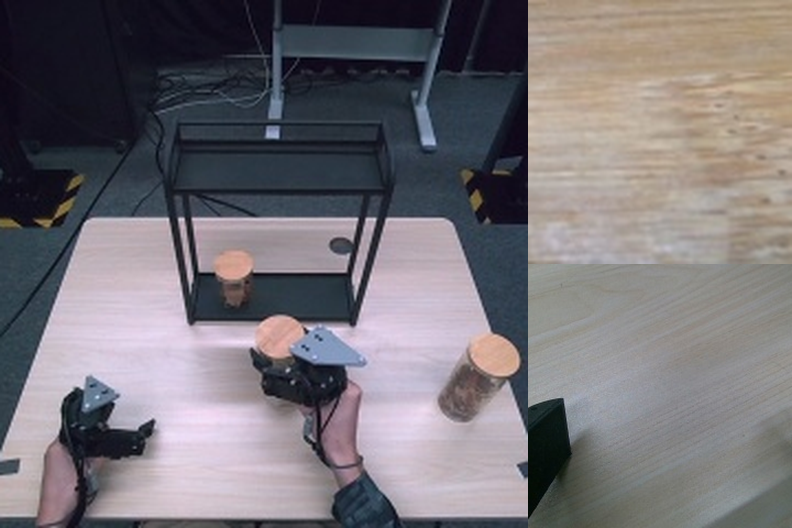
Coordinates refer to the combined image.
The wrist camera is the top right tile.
> Let me know the depth of the round wooden lid at [657, 113]. Tell me briefly.
Somewhere near 2.5in.
> Distance from point [592, 100] to the round wooden lid at [657, 113]? Tell me briefly.
0.3in
> Measure the straight-line distance from point [772, 64] to point [738, 45]. Tell me briefly.
My estimate is 0.2in.
> Depth reading at point [714, 51]? Tell me briefly.
2.9in from the camera.
> Estimate the true distance between point [702, 14] and point [555, 35]. Tell me briefly.
About 0.8in, straight-line.
> How much distance separates the camera from point [738, 45]? Tell me briefly.
That's 3.0in.
> Would you say point [772, 64] lies more than 6in from where the camera is?
No.
> Please report the distance between the lens and point [592, 100]. Tell me briefly.
2.5in from the camera.
